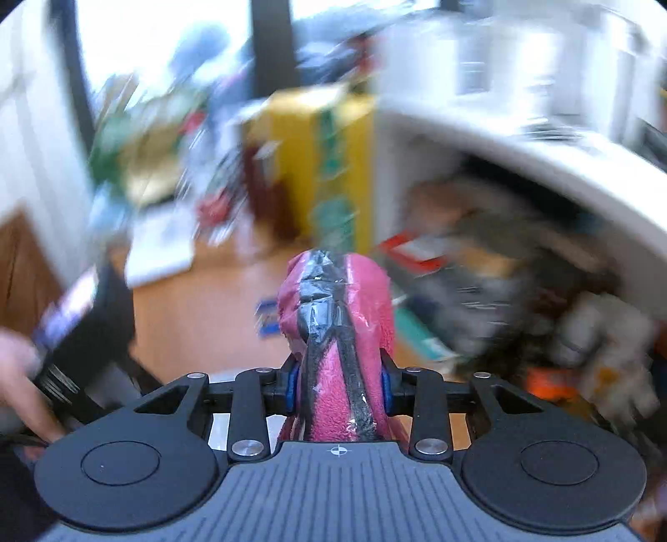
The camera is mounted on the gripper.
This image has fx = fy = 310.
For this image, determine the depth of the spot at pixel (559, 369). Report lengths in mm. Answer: around 252 millimeters
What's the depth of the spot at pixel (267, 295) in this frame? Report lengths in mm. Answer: around 397 millimeters
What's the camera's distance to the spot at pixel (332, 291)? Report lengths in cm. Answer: around 12.2 centimeters
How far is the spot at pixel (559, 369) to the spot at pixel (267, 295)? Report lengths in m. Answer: around 0.358 meters
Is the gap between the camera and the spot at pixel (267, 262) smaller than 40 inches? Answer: yes
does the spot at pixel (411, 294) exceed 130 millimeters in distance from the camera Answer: yes
